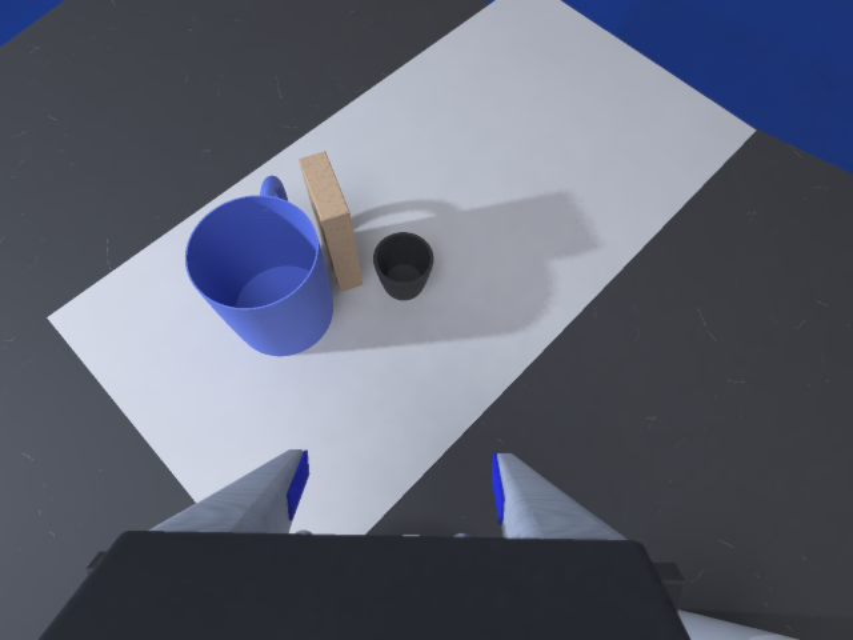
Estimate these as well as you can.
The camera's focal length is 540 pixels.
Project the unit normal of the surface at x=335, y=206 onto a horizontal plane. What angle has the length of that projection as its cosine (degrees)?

90

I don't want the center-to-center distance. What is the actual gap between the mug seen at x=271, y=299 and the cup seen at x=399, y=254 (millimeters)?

35

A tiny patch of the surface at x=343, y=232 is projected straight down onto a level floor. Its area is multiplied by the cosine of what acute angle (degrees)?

90

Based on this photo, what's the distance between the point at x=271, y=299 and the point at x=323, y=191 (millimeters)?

119

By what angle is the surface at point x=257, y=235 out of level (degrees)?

88

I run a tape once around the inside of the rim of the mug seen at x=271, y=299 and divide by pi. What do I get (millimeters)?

81

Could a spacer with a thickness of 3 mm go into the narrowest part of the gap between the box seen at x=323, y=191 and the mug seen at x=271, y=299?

yes

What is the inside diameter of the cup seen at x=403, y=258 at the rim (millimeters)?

41

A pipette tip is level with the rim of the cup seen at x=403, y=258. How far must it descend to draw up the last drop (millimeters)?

37

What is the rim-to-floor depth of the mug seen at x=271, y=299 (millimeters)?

92

